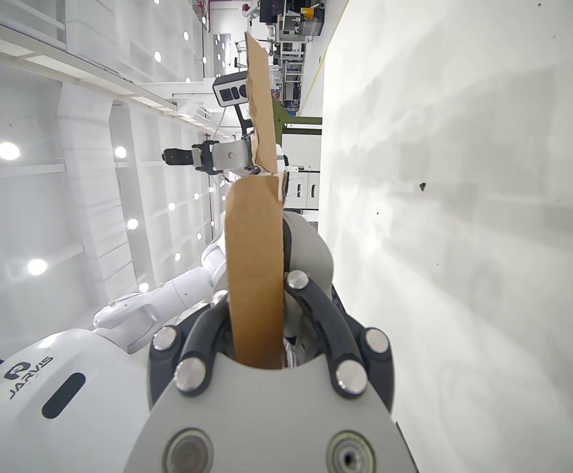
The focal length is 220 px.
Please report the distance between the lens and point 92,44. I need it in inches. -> I'd say 117.3 inches.
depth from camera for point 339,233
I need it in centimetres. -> The depth is 46.2 centimetres.
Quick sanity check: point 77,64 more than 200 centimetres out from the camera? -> yep
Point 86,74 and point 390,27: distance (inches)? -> 181.6 inches
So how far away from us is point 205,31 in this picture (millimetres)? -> Maybe 5142 millimetres.
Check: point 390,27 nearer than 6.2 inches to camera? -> nope
